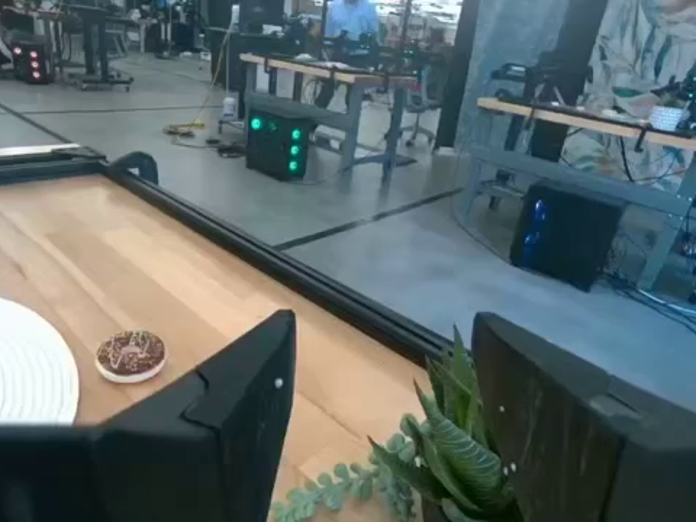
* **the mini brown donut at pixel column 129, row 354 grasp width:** 4.9 centimetres
